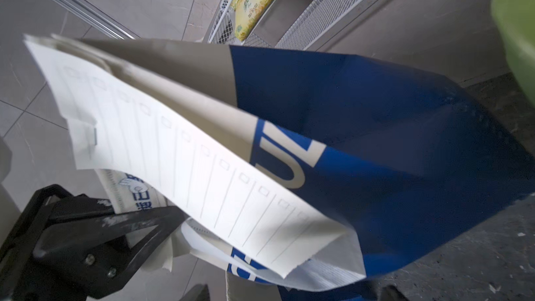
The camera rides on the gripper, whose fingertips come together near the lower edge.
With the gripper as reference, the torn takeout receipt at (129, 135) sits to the left.
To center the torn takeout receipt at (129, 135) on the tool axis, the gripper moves 78 mm to the left and 55 mm up.
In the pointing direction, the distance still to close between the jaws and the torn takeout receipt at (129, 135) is 35 mm.
